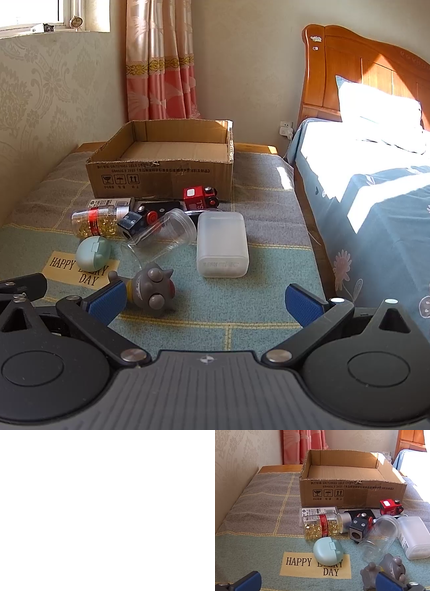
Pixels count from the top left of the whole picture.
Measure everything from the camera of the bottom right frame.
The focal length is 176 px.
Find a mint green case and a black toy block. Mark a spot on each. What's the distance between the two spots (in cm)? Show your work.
Mint green case: pixel (328, 551), depth ≈ 29.6 cm
Black toy block: pixel (358, 529), depth ≈ 30.0 cm
Difference in the image plane ≈ 6.6 cm
Depth difference = 30.0 - 29.6 = 0.4 cm
Distance = sqrt(difference in the image plane^2 + depth difference^2) = sqrt(6.6^2 + 0.4^2) = 6.6 cm
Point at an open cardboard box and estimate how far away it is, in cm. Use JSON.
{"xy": [351, 491], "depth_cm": 38.3}
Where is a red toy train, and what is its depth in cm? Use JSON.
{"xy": [391, 507], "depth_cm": 35.1}
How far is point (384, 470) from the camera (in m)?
0.509
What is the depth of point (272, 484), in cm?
49.4
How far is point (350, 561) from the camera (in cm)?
30.7
